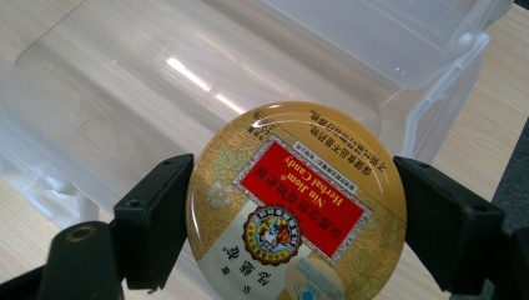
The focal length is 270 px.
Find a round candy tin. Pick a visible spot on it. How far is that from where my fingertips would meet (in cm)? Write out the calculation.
Where the fingertips would meet: pixel (285, 165), depth ≈ 11.2 cm
Round candy tin: pixel (296, 201), depth ≈ 7.9 cm
Forward = object depth - fingertip depth = 7.9 - 11.2 = -3.3 cm
Right of the fingertips ≈ 0.1 cm
Down from the fingertips ≈ 0.9 cm
Total distance = √(forward² + right² + down²) = √((-3.3)² + 0.1² + 0.9²) = 3.4 cm
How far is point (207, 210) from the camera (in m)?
0.08
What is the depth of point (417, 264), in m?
0.21
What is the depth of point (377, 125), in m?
0.24
